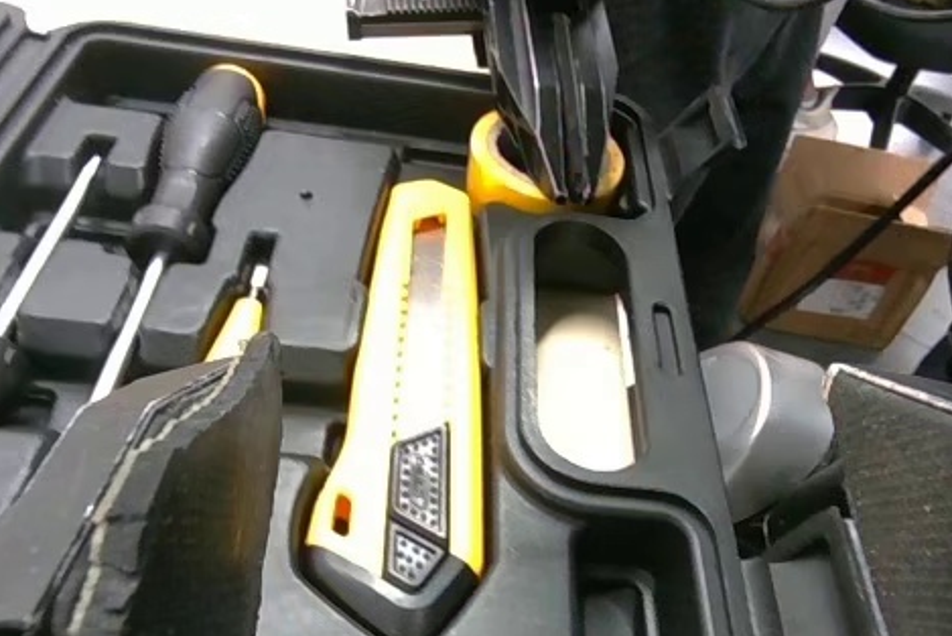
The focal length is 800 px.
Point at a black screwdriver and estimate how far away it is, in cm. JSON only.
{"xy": [214, 126], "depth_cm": 22.7}
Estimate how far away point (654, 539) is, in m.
0.169
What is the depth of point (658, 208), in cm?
23.1
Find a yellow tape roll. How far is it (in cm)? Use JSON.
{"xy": [494, 179], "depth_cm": 23.2}
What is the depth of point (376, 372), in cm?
18.7
